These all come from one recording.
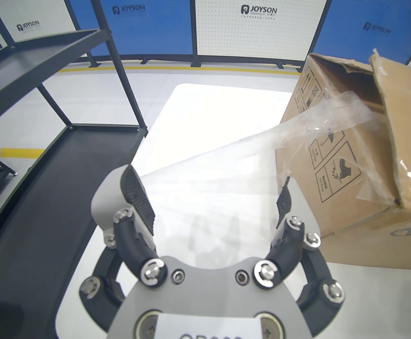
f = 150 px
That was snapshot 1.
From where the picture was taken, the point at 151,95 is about 1.54 metres away.
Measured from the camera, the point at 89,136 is 0.63 metres away.
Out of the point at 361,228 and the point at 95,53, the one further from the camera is the point at 95,53.
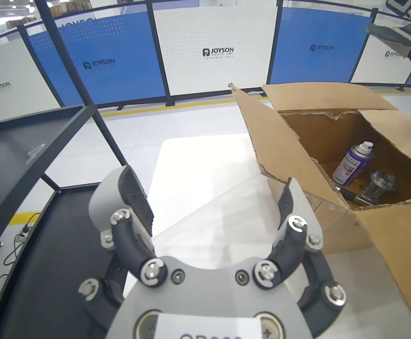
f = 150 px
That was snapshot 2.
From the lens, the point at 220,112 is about 1.94 metres away.
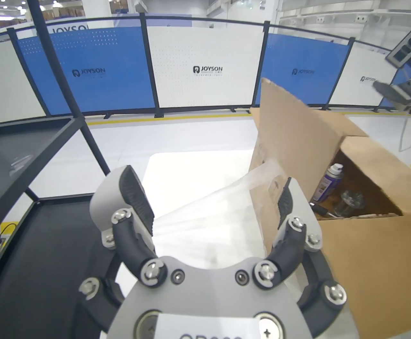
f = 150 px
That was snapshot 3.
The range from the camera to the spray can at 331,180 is 0.35 metres.
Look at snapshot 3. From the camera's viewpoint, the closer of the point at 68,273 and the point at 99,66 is the point at 68,273.
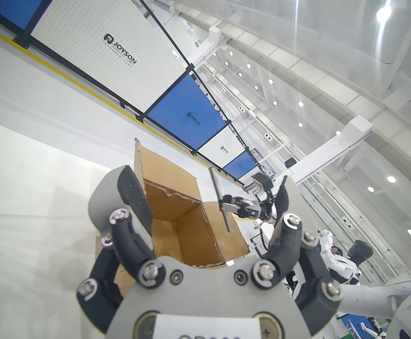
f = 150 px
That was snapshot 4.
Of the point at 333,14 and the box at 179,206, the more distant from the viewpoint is the point at 333,14.
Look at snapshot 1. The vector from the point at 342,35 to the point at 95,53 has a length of 3.01 metres.
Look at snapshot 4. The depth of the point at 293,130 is 8.11 metres.
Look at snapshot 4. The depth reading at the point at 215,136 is 3.34 metres.
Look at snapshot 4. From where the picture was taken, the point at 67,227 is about 0.33 metres away.
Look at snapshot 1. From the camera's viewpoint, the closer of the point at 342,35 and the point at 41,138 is the point at 41,138.
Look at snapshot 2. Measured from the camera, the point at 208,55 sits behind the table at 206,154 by 1.40 metres.
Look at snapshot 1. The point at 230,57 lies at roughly 1.93 metres from the camera.
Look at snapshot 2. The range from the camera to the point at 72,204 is 0.60 metres.
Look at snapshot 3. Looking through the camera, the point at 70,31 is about 1.42 metres away.
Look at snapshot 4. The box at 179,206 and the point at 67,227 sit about 0.32 metres from each other.
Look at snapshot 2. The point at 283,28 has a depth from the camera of 1.74 metres.
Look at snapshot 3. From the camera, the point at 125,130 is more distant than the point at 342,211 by 1.52 metres.
